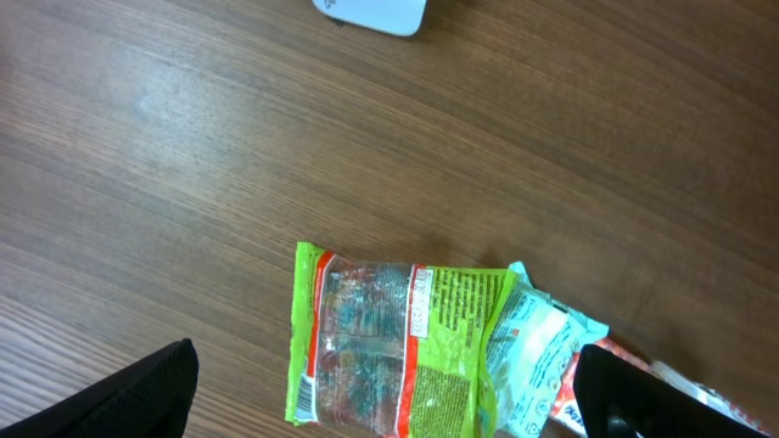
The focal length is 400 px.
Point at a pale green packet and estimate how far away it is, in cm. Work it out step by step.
Pixel: (393, 320)
Opposite edges: (292, 332), (482, 357)
Size in pixels = √((482 − 292)² + (357 − 332)²) = 192 px
Real size ≈ 13.4 cm
Distance from the camera = focal length × real size / size in pixels = 400 × 13.4 / 192 = 27.9 cm
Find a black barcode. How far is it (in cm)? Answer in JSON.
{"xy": [304, 413], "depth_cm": 28.2}
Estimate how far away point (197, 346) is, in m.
0.313
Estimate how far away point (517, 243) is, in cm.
32.3
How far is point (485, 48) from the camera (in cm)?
32.8
